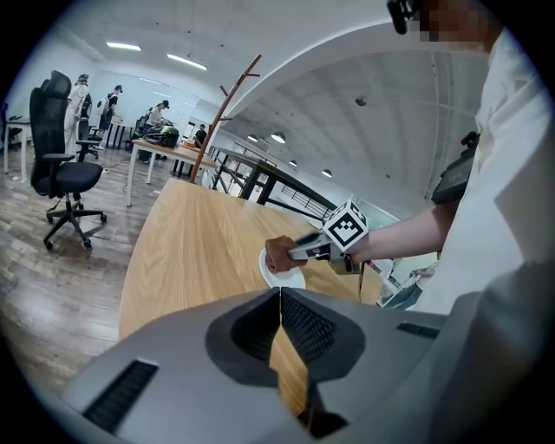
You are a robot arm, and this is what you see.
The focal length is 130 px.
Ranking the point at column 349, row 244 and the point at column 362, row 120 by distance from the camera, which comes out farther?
the point at column 362, row 120

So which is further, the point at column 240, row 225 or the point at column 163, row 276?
the point at column 240, row 225

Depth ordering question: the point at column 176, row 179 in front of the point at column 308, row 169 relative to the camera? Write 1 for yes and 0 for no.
1

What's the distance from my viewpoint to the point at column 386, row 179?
around 399.2 cm

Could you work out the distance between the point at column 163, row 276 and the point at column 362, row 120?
around 436.7 cm

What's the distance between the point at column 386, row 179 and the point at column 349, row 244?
around 569.5 cm

